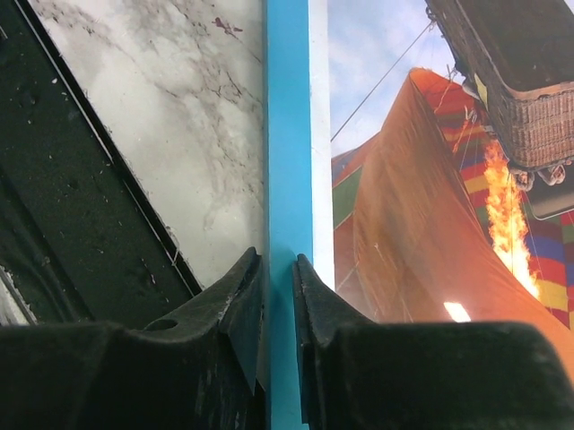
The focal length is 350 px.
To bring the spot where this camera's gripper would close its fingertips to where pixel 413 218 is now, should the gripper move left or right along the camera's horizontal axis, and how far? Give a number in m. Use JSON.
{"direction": "right", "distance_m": 0.068}

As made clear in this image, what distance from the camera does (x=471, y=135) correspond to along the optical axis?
7.35 inches

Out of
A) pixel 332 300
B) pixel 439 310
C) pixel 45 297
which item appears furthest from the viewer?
pixel 439 310

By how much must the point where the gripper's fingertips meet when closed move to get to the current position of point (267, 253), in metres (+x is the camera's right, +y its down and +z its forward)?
(-0.004, -0.003, 0.007)

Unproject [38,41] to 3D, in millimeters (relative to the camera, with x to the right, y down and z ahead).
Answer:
(-116, -81, 159)

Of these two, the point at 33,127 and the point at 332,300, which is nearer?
the point at 332,300

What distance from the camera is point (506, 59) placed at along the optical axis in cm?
19.6

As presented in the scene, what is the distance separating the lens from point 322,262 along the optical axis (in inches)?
6.41

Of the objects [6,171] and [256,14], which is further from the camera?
[256,14]

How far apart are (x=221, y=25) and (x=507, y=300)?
0.669 ft

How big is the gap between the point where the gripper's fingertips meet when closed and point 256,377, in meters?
0.055

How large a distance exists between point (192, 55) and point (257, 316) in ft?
0.424

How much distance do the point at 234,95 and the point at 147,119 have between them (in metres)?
0.043

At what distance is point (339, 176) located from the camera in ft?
0.554

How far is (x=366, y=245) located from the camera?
0.552ft

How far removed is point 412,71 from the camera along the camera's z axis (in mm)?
183

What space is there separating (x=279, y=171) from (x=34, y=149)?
0.360ft

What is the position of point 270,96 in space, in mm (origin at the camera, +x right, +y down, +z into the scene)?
(-9, -55, 159)

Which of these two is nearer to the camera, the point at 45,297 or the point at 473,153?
the point at 45,297

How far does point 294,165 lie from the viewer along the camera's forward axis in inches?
6.20

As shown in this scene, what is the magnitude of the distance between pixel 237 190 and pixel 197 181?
0.019m

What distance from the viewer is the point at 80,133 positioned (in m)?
0.159

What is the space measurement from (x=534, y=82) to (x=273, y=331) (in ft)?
0.654

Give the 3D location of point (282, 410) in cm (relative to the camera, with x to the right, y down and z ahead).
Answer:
(-0.3, 8.0, 14.5)

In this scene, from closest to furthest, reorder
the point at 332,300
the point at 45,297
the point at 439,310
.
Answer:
the point at 332,300, the point at 45,297, the point at 439,310

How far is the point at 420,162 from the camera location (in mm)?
179

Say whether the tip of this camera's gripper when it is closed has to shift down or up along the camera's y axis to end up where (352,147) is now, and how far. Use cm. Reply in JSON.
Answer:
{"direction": "up", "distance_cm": 5.4}
